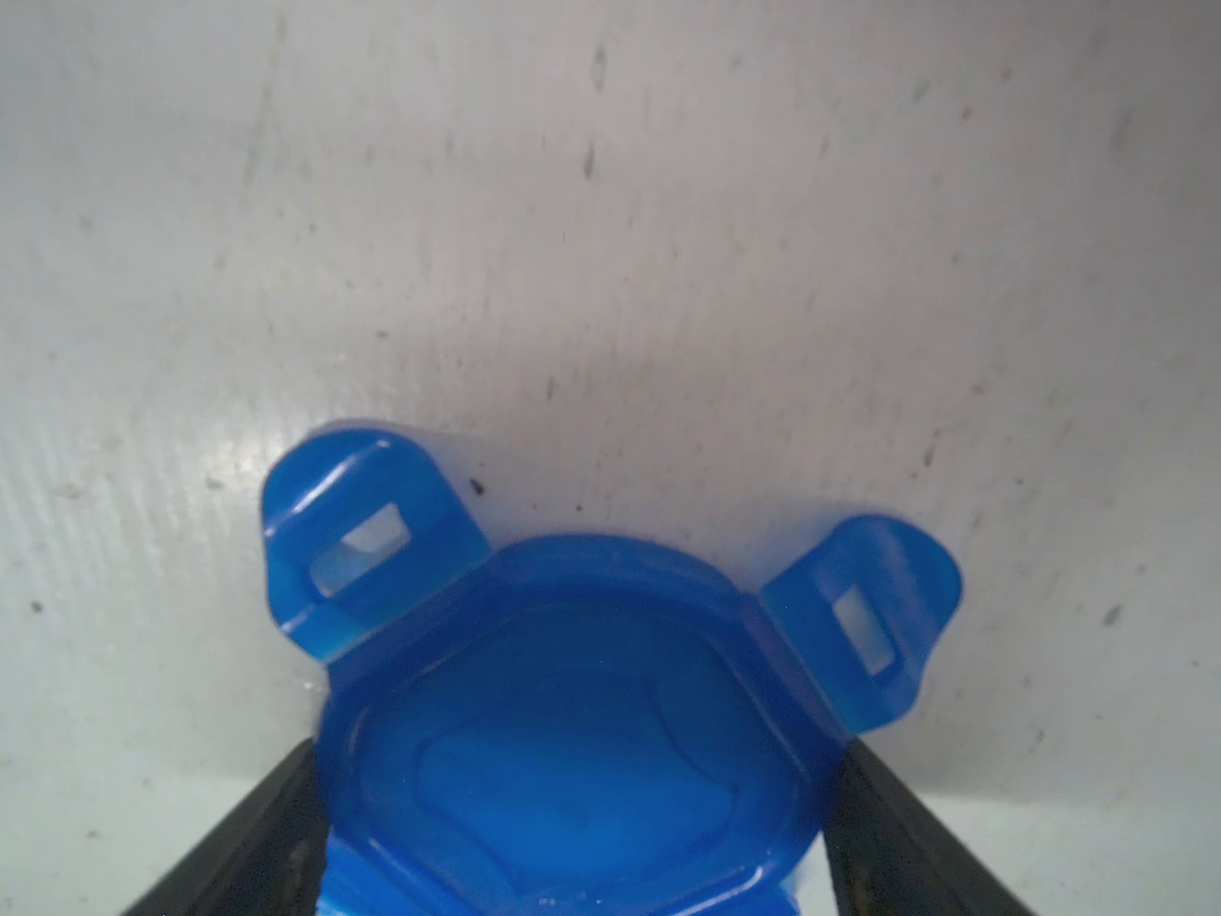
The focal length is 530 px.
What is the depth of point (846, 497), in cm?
7.5
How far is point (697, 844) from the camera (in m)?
0.08
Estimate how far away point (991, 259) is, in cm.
6.3
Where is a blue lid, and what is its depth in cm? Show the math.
Location: (593, 785)
Opposite edges: (329, 671), (921, 671)
Apparent size = 921 - 329 = 592 px
Real size: about 9.0 cm
Distance = focal length * real size / apparent size = 530 * 9.0 / 592 = 8.1 cm
